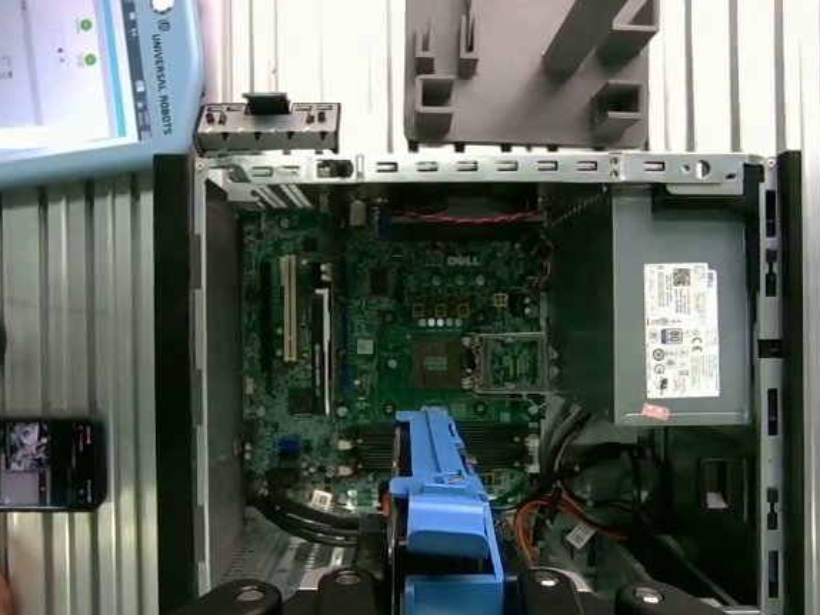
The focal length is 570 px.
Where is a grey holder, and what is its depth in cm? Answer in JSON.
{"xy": [527, 54], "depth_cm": 47.5}
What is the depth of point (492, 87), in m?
0.474
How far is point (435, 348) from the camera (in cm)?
46.3
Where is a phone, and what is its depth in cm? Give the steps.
Position in the image: (7, 464)
Endpoints: (26, 417), (26, 510)
Apparent size = 510 − 417 = 93 px
True size ≈ 7.8 cm
Distance from the camera = focal length × true size ÷ apparent size = 570 × 7.8 ÷ 93 = 47.8 cm
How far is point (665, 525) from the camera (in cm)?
45.6
